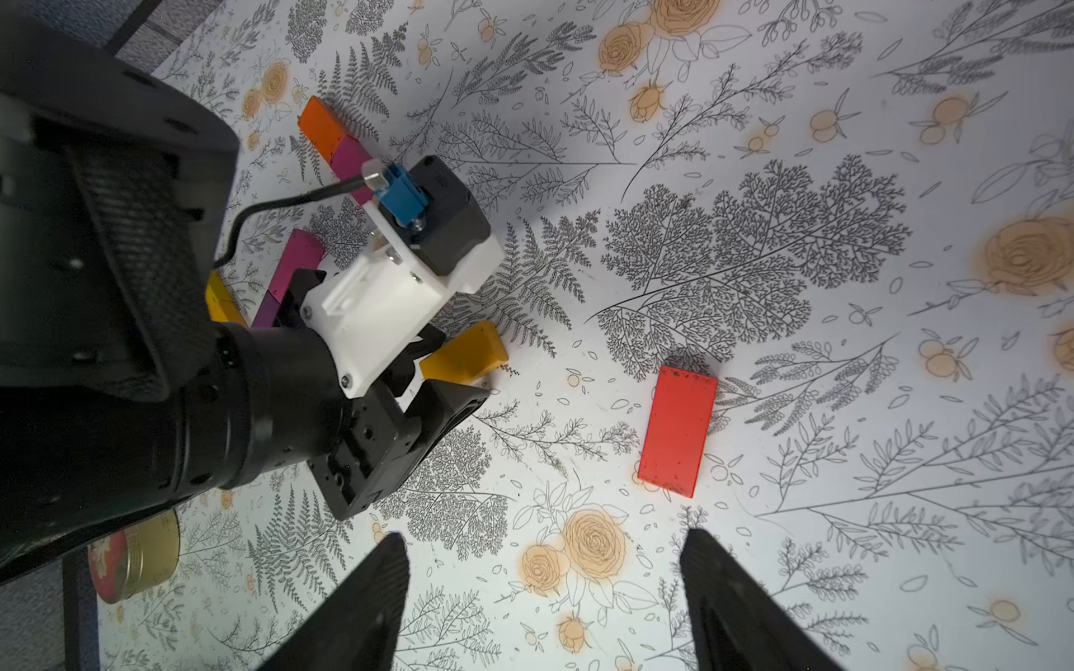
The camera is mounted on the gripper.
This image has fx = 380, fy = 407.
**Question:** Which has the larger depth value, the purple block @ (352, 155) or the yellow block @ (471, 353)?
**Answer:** purple block

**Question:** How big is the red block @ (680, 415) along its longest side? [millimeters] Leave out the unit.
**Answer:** 59

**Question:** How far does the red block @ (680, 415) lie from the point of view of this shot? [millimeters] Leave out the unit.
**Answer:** 198

